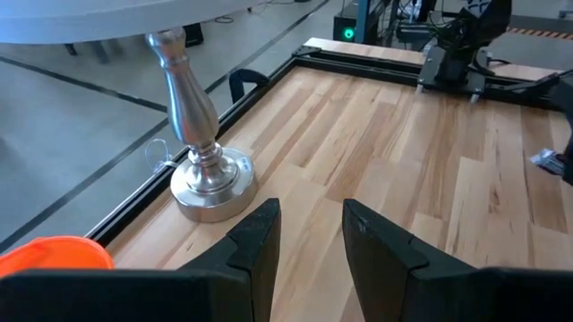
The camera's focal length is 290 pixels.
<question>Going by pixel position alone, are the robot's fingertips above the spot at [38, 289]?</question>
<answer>Yes.</answer>
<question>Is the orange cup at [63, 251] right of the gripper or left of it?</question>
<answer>To line up with the orange cup at [63, 251], the gripper must shift left.</answer>
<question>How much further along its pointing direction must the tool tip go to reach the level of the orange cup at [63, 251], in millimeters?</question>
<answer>The along-axis distance from the fingertips to the orange cup at [63, 251] works out to 136 millimeters.</answer>
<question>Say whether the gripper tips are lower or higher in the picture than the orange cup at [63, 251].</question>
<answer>In the picture, the gripper tips appear higher than the orange cup at [63, 251].</answer>
